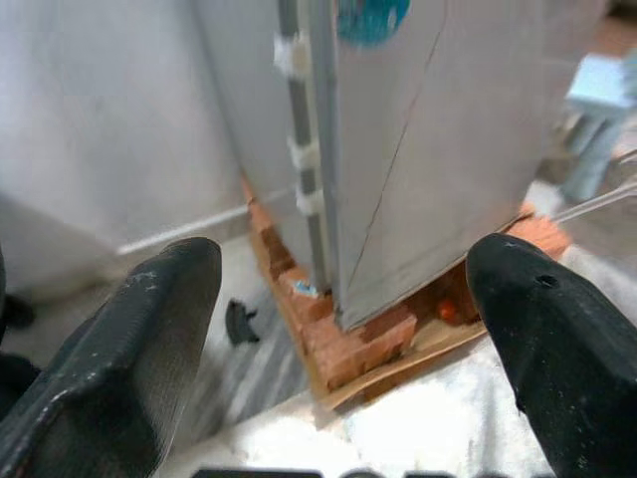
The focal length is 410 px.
Q: For this image, determine the depth of the spot at [236, 446].
A: 77.3 centimeters.
Q: For this image, determine the depth of the spot at [307, 51].
A: 37.1 centimeters.
Q: For this image, determine the depth of the spot at [153, 275].
A: 7.4 centimeters.
Q: For this image, determine the depth of the spot at [250, 194].
A: 91.6 centimeters.
Q: For this image, determine the depth of the spot at [34, 83].
A: 68.9 centimeters.
Q: For this image, determine the depth of the spot at [191, 168].
A: 91.3 centimeters.
